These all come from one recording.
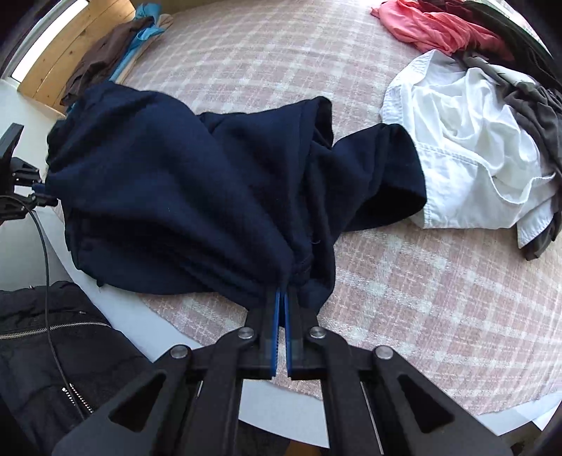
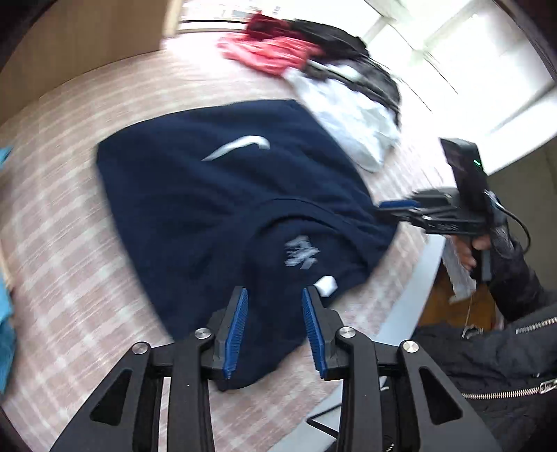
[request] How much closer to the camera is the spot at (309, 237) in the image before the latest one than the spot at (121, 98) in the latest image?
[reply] 1.9 inches.
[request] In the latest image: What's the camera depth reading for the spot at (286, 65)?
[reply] Around 11.9 inches.
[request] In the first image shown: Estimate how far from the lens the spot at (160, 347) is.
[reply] Around 7.4 inches.
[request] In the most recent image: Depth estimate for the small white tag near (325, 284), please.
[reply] Around 7.6 inches.
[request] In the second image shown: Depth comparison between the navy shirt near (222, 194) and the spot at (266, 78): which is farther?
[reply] The spot at (266, 78).
